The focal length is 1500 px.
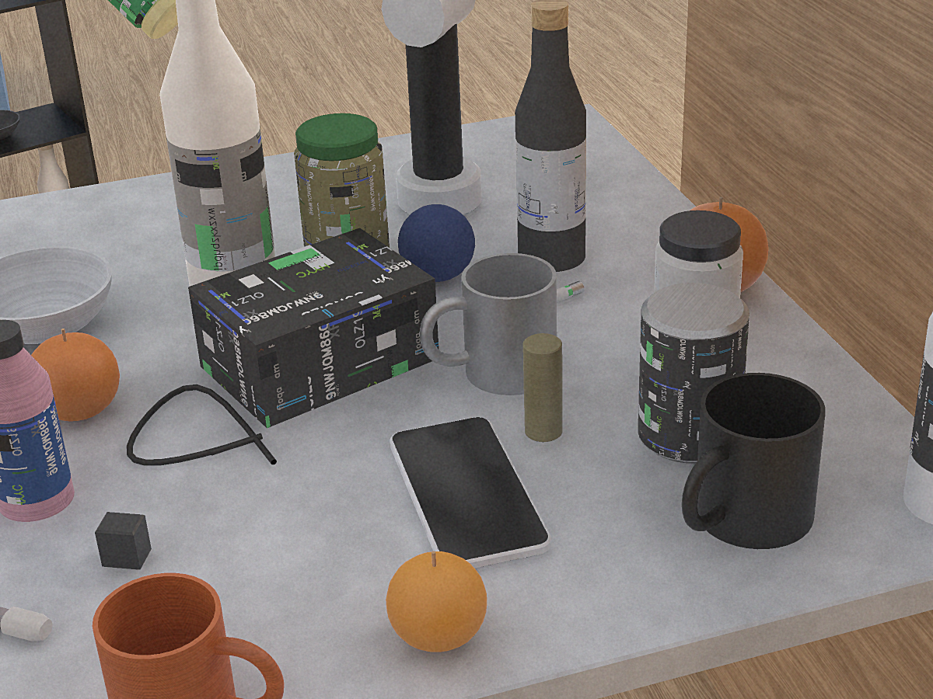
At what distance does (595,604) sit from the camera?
943 millimetres

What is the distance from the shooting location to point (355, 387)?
3.793ft

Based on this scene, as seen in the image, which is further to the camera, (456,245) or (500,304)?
(456,245)

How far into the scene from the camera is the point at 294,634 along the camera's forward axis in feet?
3.052

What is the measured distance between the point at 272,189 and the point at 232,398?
0.370 metres

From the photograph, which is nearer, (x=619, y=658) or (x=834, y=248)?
(x=619, y=658)

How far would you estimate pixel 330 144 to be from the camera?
1228 mm

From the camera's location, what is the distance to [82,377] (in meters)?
1.104

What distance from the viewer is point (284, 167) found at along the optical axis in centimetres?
151.6

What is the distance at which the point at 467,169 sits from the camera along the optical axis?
55.62 inches

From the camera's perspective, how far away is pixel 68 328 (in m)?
1.215

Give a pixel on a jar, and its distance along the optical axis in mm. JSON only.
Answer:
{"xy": [340, 178], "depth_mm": 1239}

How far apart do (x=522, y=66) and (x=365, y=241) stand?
2685 mm

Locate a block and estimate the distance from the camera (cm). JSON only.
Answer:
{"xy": [123, 540], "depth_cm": 97.5}

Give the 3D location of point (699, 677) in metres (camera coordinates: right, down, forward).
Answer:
(0.303, 0.428, 1.955)

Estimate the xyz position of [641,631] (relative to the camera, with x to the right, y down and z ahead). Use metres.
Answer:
(0.107, 0.173, 0.920)

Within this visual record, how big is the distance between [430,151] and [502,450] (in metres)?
0.404

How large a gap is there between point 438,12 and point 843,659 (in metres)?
0.790

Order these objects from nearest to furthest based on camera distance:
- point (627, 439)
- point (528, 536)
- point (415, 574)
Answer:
point (415, 574) → point (528, 536) → point (627, 439)
